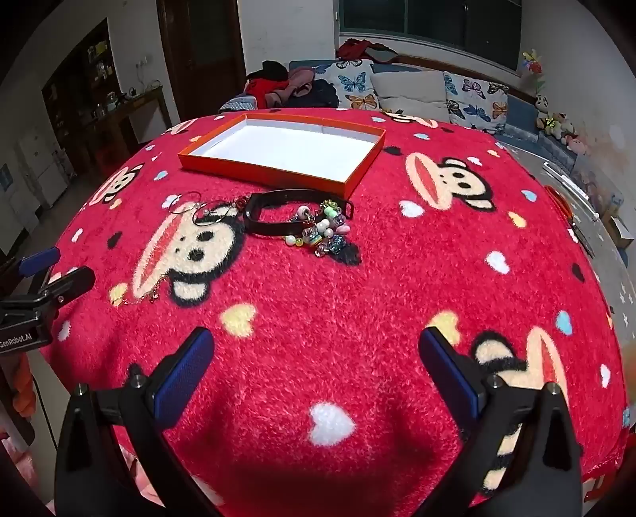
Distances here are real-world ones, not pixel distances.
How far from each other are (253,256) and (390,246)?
0.436 feet

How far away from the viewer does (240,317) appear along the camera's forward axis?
0.18 metres

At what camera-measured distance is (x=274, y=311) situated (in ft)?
0.62

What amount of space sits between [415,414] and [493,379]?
0.09 m

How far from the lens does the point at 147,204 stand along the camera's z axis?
0.30 m

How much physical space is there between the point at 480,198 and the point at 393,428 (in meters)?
0.30

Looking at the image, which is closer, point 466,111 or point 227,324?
point 227,324

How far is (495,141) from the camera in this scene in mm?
427

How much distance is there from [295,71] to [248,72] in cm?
63.4

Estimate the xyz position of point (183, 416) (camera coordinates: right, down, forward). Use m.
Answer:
(-0.099, 0.115, 0.130)

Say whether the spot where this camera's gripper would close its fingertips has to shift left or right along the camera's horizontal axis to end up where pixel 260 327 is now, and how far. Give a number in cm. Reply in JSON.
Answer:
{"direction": "left", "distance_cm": 4.6}

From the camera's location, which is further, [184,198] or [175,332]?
[184,198]

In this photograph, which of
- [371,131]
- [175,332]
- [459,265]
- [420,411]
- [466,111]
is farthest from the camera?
[466,111]

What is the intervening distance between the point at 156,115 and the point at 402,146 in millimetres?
2914

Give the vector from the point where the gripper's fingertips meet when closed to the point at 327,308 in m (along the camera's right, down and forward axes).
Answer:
(0.005, 0.002, 0.060)

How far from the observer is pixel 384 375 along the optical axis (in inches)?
5.97

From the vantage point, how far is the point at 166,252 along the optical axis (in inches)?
9.25

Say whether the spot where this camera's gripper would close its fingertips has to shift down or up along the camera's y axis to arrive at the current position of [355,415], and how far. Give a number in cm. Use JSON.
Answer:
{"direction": "down", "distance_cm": 6.6}

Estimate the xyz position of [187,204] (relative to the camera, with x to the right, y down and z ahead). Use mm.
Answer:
(-177, -74, 288)

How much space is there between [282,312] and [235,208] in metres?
0.15

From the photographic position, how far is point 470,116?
4.364 feet

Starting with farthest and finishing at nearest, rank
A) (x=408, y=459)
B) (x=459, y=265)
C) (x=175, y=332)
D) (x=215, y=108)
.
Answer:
(x=215, y=108) > (x=459, y=265) > (x=175, y=332) > (x=408, y=459)

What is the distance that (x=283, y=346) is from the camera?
16.9cm

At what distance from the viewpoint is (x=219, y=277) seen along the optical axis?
0.691 ft

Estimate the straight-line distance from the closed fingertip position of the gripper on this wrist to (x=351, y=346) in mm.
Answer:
52

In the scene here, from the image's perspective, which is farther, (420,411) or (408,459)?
(420,411)

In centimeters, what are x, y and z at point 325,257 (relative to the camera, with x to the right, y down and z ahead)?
(0.5, -0.1, 22.3)
